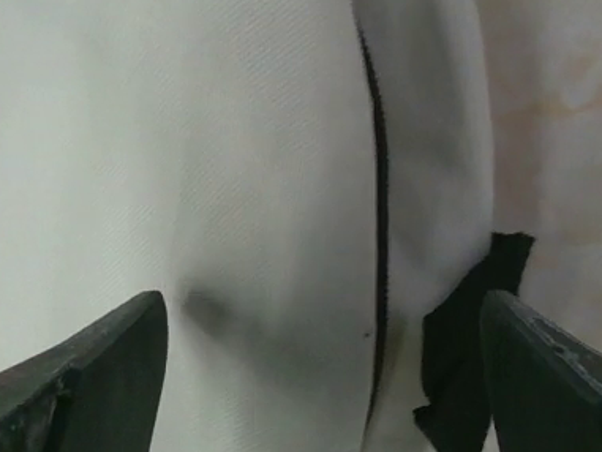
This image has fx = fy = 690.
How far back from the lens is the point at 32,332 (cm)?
16.9 centimeters

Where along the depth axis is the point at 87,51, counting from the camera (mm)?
149 millimeters

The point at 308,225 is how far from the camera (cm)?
13.3 centimeters

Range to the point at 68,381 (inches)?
3.8 inches

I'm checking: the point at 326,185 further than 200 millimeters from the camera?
no

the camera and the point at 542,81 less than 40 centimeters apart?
yes

